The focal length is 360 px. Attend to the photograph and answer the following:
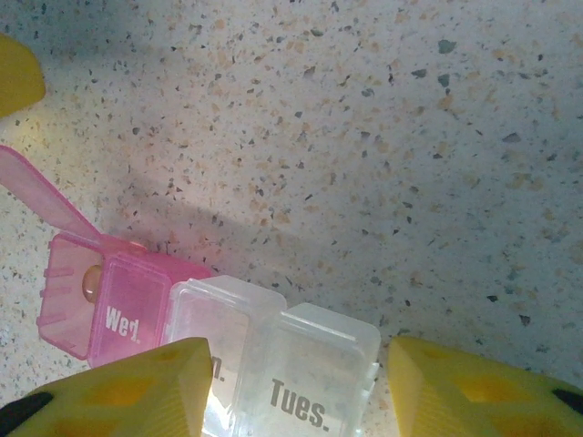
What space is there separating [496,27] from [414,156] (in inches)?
1.45

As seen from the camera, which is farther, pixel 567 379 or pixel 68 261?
pixel 68 261

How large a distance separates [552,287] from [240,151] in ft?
0.310

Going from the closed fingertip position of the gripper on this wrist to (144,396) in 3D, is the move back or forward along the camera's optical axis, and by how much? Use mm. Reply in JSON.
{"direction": "back", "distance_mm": 30}

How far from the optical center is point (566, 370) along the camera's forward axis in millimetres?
84

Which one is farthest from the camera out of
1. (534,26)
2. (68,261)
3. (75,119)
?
(75,119)

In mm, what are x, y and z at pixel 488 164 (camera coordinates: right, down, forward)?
(50, -15, 90)

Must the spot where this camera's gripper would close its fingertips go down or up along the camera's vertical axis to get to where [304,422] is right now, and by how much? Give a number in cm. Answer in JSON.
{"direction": "down", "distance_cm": 2.0}

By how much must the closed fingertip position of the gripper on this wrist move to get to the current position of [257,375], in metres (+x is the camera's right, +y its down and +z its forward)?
(-0.011, 0.008, 0.005)

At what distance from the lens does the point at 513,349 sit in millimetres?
88

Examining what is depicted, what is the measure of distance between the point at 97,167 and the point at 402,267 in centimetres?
12.4

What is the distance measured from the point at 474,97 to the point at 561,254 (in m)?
0.044

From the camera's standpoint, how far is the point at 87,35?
146mm

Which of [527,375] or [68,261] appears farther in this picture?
[68,261]

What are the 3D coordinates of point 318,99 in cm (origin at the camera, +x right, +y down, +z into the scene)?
(0.8, -3.7, 10.7)

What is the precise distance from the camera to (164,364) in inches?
2.95

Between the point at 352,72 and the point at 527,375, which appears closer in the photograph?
the point at 527,375

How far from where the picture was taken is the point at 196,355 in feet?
0.271

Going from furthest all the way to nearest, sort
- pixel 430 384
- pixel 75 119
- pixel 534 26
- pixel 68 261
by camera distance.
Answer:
pixel 75 119, pixel 68 261, pixel 534 26, pixel 430 384

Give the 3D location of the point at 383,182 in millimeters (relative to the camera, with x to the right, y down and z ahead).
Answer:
(25, -11, 100)

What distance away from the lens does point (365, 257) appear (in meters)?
0.102

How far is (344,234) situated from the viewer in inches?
4.11

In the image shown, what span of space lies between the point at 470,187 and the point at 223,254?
7.8 cm

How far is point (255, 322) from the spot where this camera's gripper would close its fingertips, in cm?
1.4

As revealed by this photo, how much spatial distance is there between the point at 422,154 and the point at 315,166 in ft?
0.100

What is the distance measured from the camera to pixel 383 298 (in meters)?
0.100

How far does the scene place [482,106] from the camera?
0.297 feet
